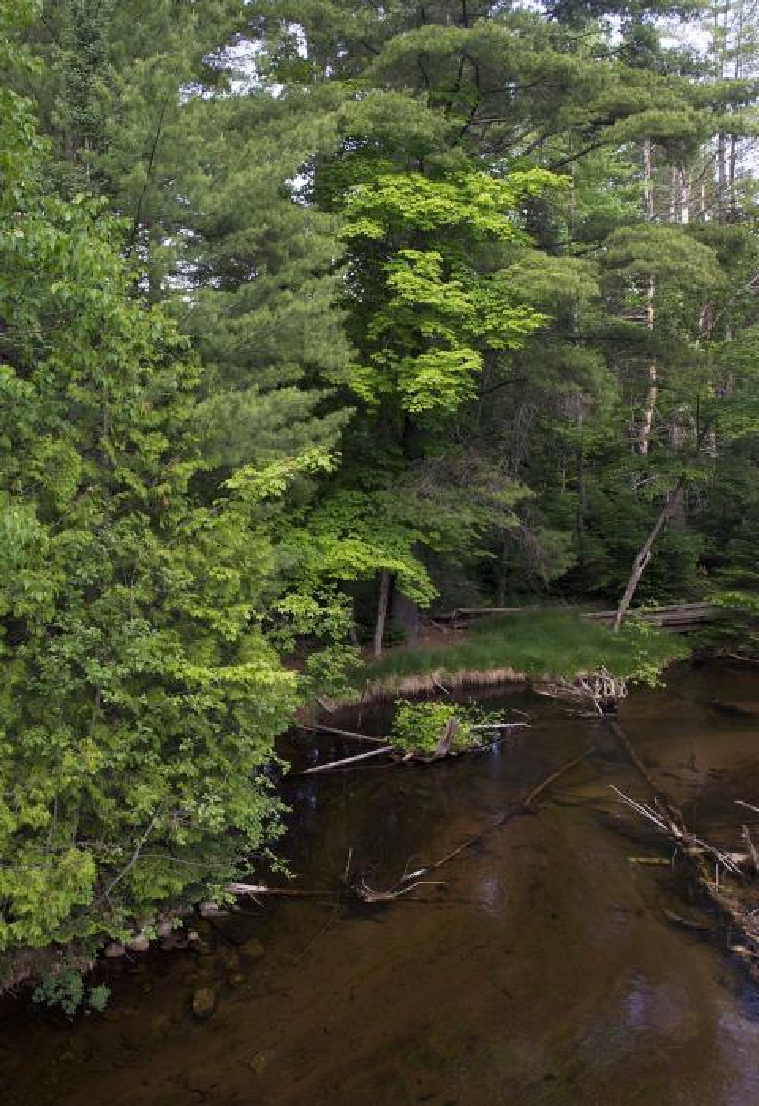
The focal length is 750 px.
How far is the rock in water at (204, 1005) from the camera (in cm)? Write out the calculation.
Edges: (203, 986), (203, 1019)
Actual size ≈ 26.5 cm
Size in the image = 1019 − 986 = 33 px
Depth = focal length × actual size ÷ size in the image = 750 × 26.5 ÷ 33 = 602.3 cm
